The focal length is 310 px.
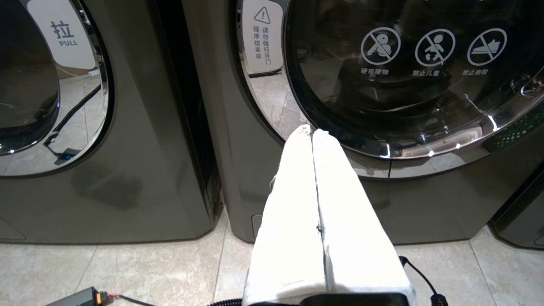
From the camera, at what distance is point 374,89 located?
47.0 centimetres

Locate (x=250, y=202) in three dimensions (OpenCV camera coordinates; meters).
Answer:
(-0.047, 0.108, 0.677)

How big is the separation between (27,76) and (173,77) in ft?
0.672

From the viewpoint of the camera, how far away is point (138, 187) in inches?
25.41

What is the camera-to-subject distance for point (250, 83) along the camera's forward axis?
0.456 m

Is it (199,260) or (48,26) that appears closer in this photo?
(48,26)

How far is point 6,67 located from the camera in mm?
459

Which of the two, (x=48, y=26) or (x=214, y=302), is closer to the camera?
(x=48, y=26)

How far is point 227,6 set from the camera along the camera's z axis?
385 millimetres

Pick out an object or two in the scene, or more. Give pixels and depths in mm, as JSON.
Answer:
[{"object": "pale tiled floor", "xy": [121, 269], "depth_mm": 775}]

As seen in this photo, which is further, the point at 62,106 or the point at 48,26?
the point at 62,106

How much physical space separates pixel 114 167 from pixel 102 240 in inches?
11.58

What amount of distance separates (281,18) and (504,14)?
0.290 metres

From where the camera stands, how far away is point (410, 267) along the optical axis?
30.19 inches

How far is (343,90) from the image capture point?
47.3 cm

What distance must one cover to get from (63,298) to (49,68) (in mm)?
508

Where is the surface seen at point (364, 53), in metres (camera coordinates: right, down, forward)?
(0.128, -0.139, 0.431)

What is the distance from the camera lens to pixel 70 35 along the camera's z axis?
418mm
